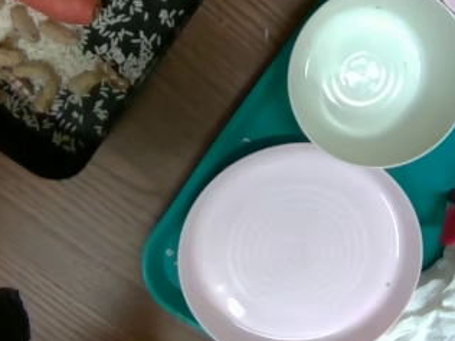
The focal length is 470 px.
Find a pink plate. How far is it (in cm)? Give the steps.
Location: (299, 252)
Opposite edges: (186, 218), (408, 300)
Span in the image = √((408 - 186)² + (300 - 218)²) = 237 px
Real span ≈ 18.6 cm
Depth = focal length × real span / span in the image = 470 × 18.6 / 237 = 36.9 cm
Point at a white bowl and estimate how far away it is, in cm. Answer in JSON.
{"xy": [377, 74], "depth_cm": 33.8}
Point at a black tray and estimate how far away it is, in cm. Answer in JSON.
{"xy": [165, 16], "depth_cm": 33.1}
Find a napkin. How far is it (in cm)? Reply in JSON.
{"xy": [422, 328], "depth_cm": 36.8}
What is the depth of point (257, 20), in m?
0.337
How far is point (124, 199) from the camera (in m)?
0.364
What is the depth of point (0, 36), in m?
0.323
